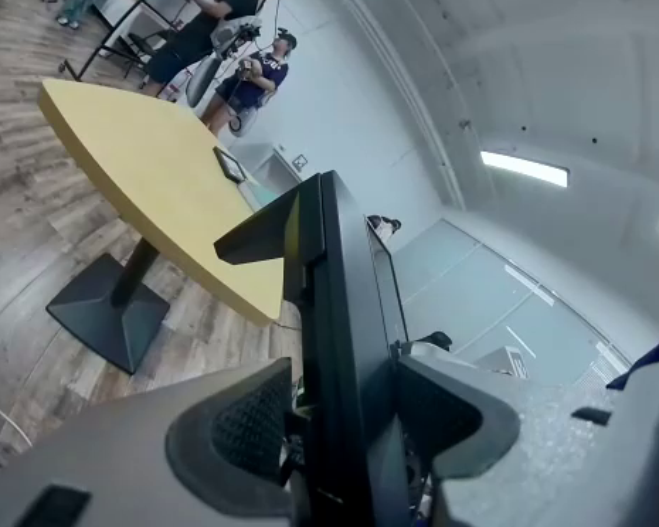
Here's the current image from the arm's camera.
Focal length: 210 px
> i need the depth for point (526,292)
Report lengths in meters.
2.059 m.
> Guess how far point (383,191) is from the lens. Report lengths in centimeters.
That's 359.0 cm.
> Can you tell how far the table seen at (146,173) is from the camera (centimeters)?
28.6 cm or so.
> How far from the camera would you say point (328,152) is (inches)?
Around 121.4 in.
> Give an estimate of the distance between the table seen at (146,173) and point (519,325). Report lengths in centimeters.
That's roughly 311.6 cm.
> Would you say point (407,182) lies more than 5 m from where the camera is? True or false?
false
